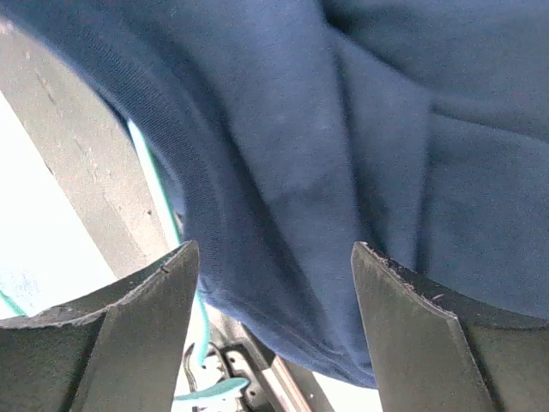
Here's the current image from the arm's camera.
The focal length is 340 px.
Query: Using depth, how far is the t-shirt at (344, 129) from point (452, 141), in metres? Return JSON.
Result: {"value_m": 0.053}
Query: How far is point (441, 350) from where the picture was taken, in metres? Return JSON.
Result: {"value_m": 0.068}
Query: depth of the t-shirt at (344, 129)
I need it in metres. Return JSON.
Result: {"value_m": 0.160}
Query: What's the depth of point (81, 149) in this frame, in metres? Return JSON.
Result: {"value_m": 0.321}
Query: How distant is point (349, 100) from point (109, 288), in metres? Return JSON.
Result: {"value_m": 0.131}
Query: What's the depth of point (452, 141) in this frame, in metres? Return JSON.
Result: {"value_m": 0.161}
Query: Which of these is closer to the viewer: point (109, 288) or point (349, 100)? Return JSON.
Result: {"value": "point (109, 288)"}
